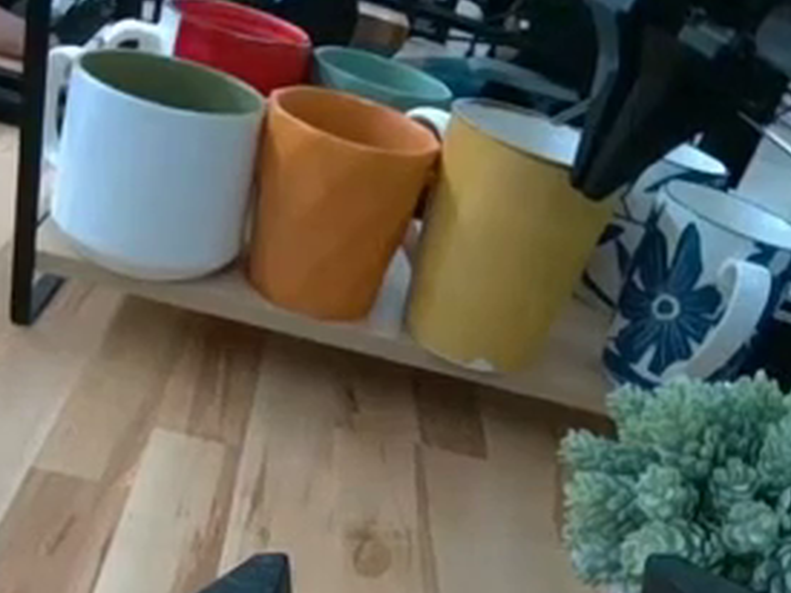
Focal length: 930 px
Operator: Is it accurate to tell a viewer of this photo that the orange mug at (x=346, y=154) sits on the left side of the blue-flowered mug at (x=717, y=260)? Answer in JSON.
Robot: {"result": "yes"}
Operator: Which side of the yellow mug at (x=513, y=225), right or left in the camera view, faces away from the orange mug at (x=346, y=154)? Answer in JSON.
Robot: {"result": "right"}
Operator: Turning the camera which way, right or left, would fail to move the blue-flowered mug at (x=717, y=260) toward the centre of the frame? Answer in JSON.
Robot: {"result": "left"}
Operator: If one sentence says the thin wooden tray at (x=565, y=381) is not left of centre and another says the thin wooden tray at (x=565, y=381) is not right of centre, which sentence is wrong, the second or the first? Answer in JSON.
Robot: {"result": "the second"}
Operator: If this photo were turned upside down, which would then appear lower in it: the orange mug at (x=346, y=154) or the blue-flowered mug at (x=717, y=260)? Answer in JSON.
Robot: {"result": "the orange mug"}
